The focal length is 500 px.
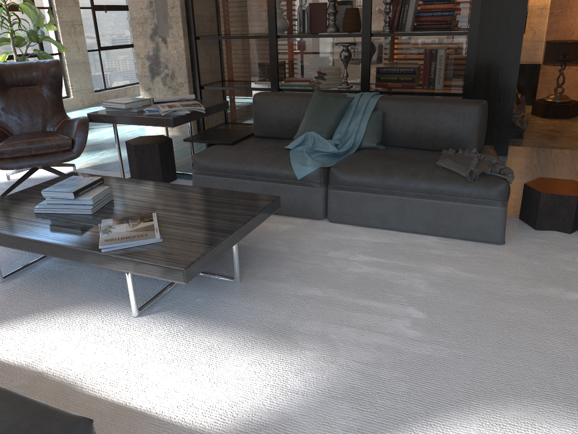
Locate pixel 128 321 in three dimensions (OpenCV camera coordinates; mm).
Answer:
(-696, 454, 2168)

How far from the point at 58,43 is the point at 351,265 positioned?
219 inches

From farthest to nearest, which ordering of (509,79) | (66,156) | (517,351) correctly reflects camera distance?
(509,79)
(66,156)
(517,351)

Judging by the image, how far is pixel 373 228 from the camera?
3.03 m

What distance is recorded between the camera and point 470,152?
3048 millimetres

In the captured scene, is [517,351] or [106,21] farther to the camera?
[106,21]

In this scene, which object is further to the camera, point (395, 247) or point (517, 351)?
point (395, 247)

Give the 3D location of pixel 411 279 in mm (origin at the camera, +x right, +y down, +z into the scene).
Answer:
(598, 304, 2436)

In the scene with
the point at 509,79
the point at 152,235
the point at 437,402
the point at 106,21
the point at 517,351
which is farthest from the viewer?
the point at 106,21

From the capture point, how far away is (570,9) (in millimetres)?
8499

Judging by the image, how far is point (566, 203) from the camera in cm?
281

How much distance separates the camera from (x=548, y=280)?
7.84ft

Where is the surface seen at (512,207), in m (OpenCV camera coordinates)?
(1.48, -0.07, 3.31)

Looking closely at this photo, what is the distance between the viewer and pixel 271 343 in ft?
6.58

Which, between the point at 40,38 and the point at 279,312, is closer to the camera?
the point at 279,312

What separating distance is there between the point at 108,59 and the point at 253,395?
7850 millimetres

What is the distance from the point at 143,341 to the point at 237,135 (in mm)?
2097

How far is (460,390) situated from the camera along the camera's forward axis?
1719 mm

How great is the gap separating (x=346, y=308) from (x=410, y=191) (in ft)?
3.14

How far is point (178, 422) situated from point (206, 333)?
485mm

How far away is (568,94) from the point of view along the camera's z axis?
8.94 m

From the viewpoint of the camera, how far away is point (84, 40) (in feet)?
25.3

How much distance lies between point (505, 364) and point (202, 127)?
4452mm
